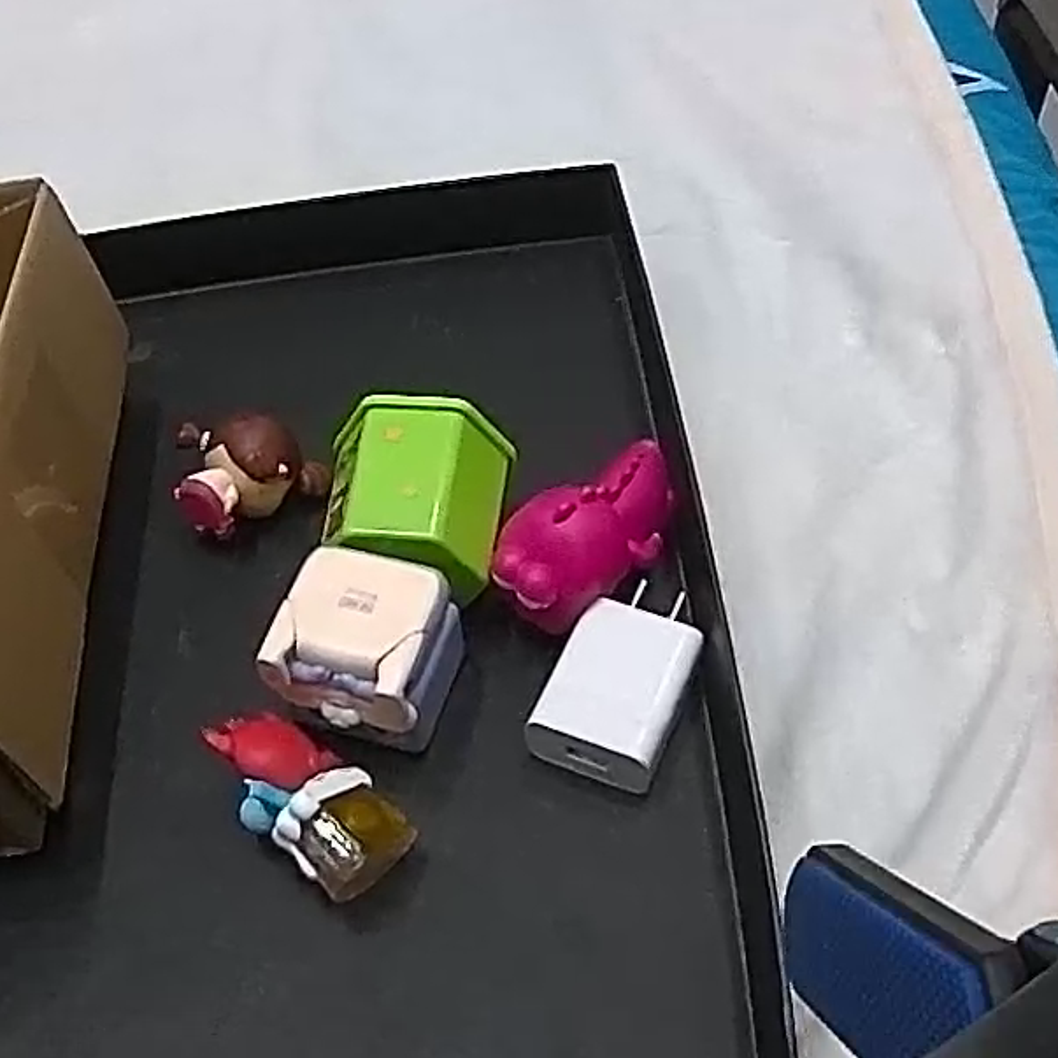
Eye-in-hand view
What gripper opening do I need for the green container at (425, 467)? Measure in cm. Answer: I'd say 5 cm.
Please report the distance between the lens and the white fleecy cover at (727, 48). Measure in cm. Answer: Roughly 55 cm.
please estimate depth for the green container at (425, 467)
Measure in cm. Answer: Roughly 36 cm from the viewpoint.
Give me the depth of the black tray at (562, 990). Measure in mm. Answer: I'd say 310 mm.
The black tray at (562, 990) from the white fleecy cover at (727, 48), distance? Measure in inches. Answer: ~17 in
